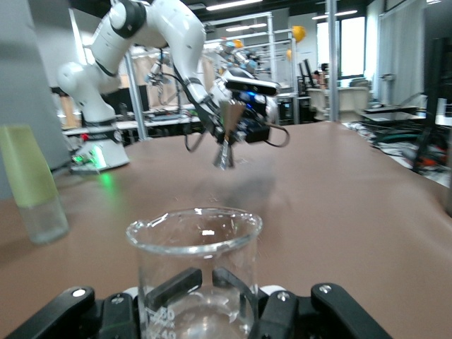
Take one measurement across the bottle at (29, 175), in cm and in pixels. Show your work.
Real size ≈ 23.4 cm
Endpoints: (11, 125), (52, 240)
Apparent size = √((52 − 11)² + (240 − 125)²) = 122 px
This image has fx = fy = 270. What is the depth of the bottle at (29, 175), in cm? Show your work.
Depth = focal length × real size / apparent size = 270 × 23.4 / 122 = 51.8 cm
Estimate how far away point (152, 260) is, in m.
0.088
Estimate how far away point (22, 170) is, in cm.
50.1
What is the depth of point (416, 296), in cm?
31.1
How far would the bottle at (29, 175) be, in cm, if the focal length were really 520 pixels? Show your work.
Depth = focal length × real size / apparent size = 520 × 23.4 / 122 = 99.7 cm
